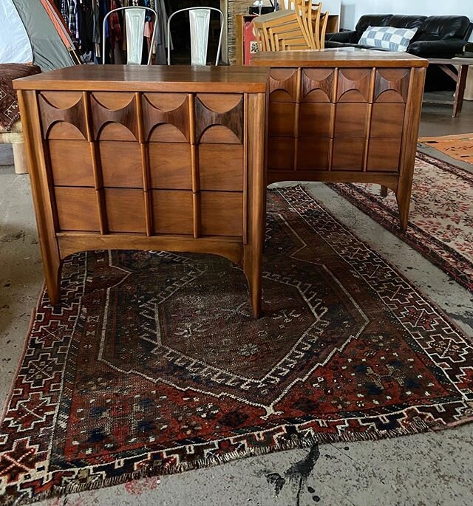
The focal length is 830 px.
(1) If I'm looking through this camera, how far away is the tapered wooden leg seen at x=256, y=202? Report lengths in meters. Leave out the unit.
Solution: 1.889
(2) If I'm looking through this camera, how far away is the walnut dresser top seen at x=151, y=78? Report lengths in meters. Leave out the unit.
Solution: 1.888
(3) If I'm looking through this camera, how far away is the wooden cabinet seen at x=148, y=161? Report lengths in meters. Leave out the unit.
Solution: 1.906
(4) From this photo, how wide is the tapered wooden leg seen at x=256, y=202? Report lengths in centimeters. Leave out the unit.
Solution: 4.1
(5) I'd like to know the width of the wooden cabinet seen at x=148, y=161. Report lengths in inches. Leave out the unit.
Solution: 21.5
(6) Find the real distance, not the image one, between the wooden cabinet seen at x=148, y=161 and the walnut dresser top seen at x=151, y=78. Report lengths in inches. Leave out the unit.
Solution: 7.4
